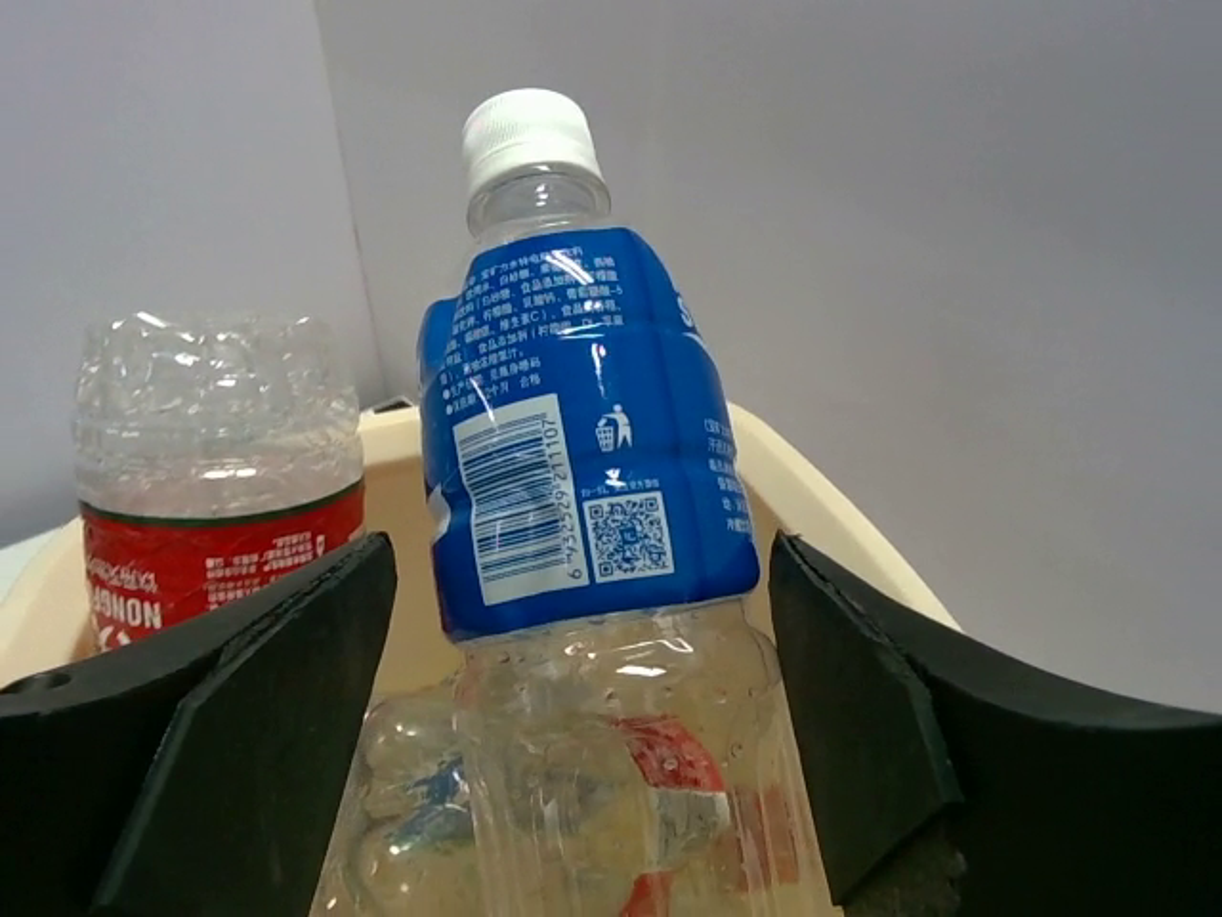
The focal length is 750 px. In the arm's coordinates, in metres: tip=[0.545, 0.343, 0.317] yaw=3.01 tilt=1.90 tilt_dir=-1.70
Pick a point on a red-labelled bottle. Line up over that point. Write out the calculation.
Red-labelled bottle: at (216, 505)
Spot straight below the gripper: (579, 553)
Error right in the image ~ -0.077 m
Error up in the image ~ 0.010 m
Image right, in the arm's axes = (cos(yaw), sin(yaw)) = (cos(3.01), sin(3.01)) = (-0.991, 0.131)
Image up, in the arm's axes = (-sin(yaw), cos(yaw)) = (-0.131, -0.991)
Move = error right * image right + error up * image up = -0.077 * (-0.991, 0.131) + 0.010 * (-0.131, -0.991) = (0.075, -0.020) m
Goal = tip + move = (0.545, 0.343) + (0.075, -0.020) = (0.620, 0.323) m
Length of the move = sqrt(0.075**2 + (-0.020)**2) = 0.078 m
Lined up before moving (within 0.02 m)? 0.078 >= 0.02, so no
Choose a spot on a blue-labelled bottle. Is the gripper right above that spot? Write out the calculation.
Blue-labelled bottle: at (575, 430)
Spot straight below the gripper: (579, 553)
Error right in the image ~ 0.000 m
Error up in the image ~ -0.008 m (measured in the arm's xy plane; from this camera angle, the point appears above the landing spot)
Image right, in the arm's axes = (cos(yaw), sin(yaw)) = (cos(3.01), sin(3.01)) = (-0.991, 0.131)
Image up, in the arm's axes = (-sin(yaw), cos(yaw)) = (-0.131, -0.991)
Move = error right * image right + error up * image up = 0.000 * (-0.991, 0.131) + (-0.008) * (-0.131, -0.991) = (0.001, 0.008) m
Goal = tip + move = (0.545, 0.343) + (0.001, 0.008) = (0.546, 0.351) m
Length of the move = sqrt(0.001**2 + 0.008**2) = 0.008 m
Lined up (within 0.02 m)? 0.008 < 0.02, so yes
